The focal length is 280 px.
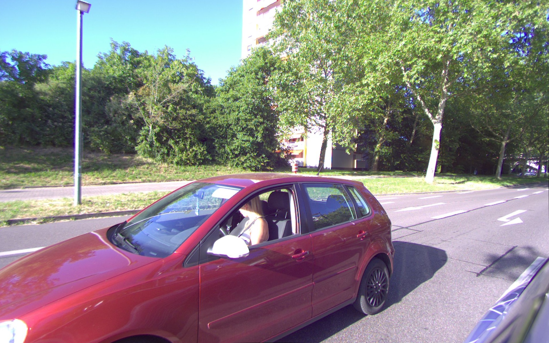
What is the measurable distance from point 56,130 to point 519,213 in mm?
23782

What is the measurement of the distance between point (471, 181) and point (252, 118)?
2091 cm

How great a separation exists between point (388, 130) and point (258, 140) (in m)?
24.7

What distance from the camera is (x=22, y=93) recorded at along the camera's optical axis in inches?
644

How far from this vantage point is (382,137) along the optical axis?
3552 centimetres

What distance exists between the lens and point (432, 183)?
21.3 meters

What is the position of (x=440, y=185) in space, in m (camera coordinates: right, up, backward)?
(12.30, -1.21, -20.58)

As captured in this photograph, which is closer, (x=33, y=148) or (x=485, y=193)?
(x=33, y=148)

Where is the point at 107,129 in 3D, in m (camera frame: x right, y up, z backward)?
(-10.88, 2.49, -18.93)

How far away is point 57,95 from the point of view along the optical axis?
805 inches

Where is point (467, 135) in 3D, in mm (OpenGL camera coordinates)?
(32738, 5224, -47275)

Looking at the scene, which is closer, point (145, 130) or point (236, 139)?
point (145, 130)

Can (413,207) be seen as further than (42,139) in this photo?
No

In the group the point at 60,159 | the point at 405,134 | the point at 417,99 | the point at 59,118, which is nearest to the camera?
the point at 60,159

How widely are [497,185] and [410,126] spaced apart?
1907 cm

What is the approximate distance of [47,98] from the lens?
1844 cm

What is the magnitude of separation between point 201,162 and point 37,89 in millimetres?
12291

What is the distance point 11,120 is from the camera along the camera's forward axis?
17002 millimetres

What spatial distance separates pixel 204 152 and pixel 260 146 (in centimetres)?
491

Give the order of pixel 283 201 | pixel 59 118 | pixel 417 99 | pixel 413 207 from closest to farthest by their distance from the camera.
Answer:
pixel 283 201 → pixel 413 207 → pixel 59 118 → pixel 417 99

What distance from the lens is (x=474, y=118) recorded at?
39.6 metres

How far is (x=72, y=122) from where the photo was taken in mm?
18435

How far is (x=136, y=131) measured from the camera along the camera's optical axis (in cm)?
2004
